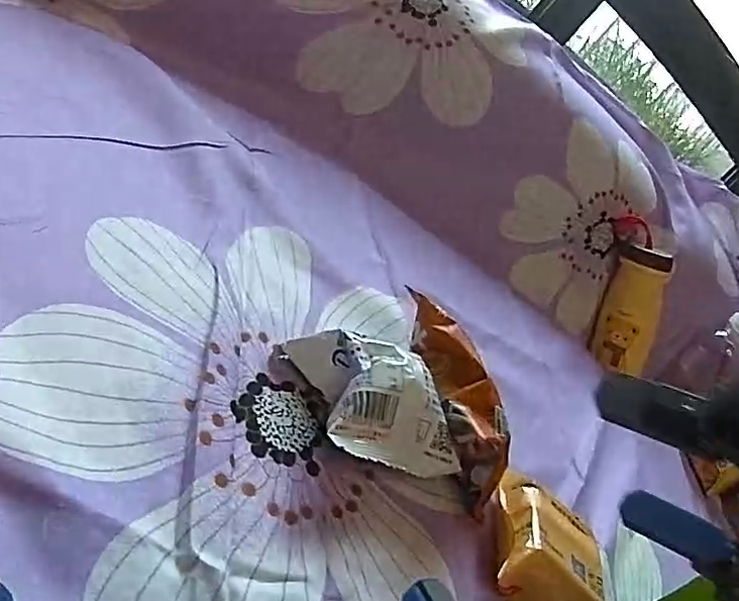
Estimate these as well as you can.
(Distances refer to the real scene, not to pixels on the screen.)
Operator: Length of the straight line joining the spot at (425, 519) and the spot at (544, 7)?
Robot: 115.8cm.
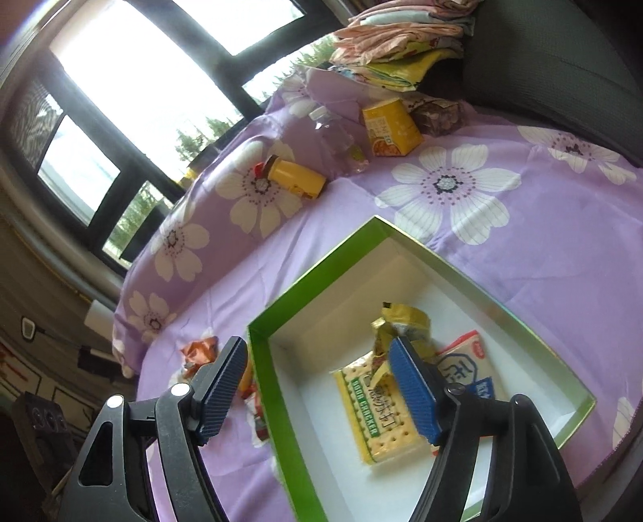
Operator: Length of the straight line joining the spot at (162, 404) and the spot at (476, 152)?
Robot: 48.0cm.
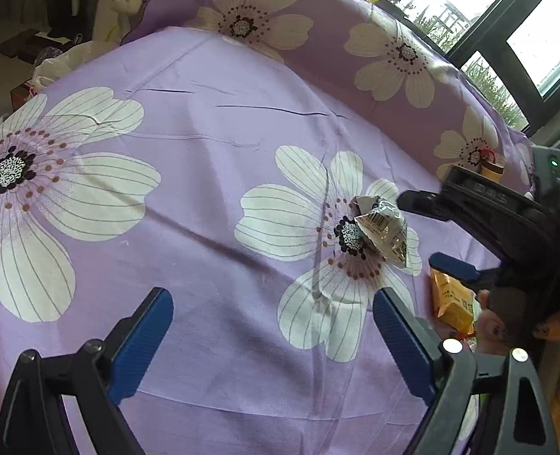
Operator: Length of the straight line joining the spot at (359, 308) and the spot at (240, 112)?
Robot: 23.4cm.
